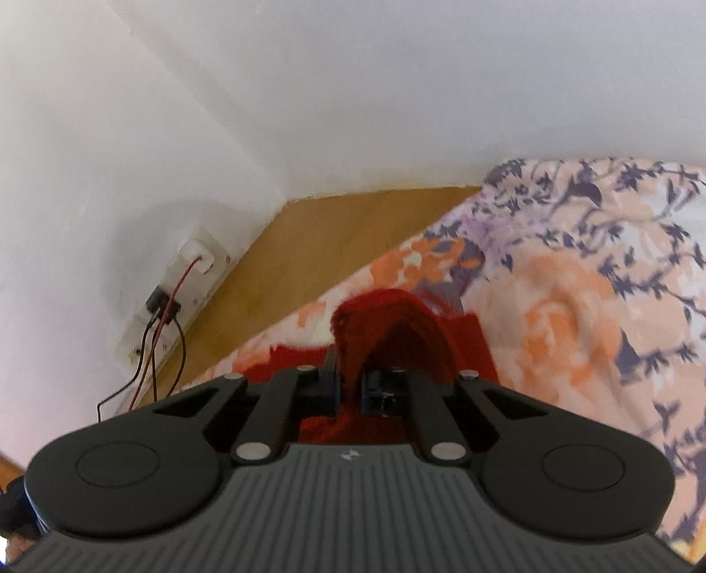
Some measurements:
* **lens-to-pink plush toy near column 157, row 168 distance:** Can't see any pink plush toy.
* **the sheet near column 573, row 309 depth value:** 16.3 cm.
